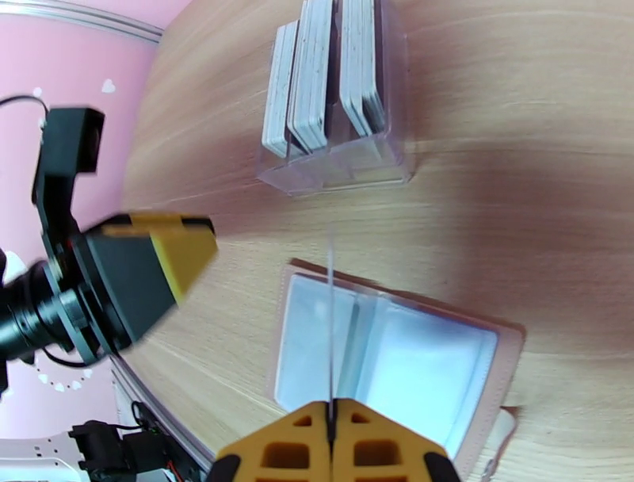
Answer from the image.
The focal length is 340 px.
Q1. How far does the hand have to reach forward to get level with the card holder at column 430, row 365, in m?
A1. around 0.057 m

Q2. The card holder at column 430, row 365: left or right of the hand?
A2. right

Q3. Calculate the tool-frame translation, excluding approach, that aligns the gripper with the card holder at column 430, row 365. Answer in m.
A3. right by 0.051 m; down by 0.042 m

